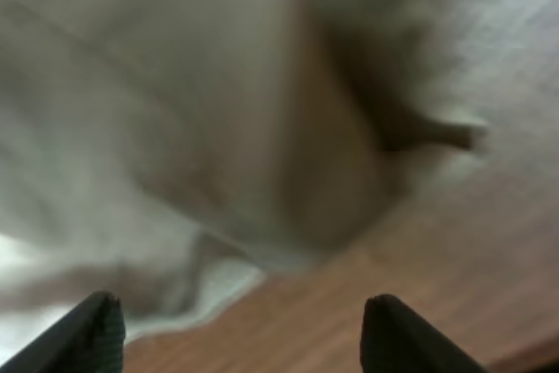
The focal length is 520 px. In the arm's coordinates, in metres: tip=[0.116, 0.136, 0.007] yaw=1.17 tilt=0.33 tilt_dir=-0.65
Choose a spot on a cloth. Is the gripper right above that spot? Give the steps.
Cloth: pixel (76, 40)
Spot straight below the gripper: (248, 236)
Gap right in the image ~ -0.029 m
Gap up in the image ~ 0.044 m
Image right, in the arm's axes = (cos(yaw), sin(yaw)) = (cos(1.17), sin(1.17)) = (0.390, 0.921)
Image up, in the arm's axes = (-sin(yaw), cos(yaw)) = (-0.921, 0.390)
Move = gap right * image right + gap up * image up = -0.029 * (0.390, 0.921) + 0.044 * (-0.921, 0.390) = (-0.052, -0.010) m
New position = tip + move = (0.116, 0.136) + (-0.052, -0.010) = (0.064, 0.126) m
Length of the move = sqrt((-0.052)**2 + (-0.010)**2) = 0.053 m
Lined up (within 0.02 m)? 0.053 >= 0.02, so no
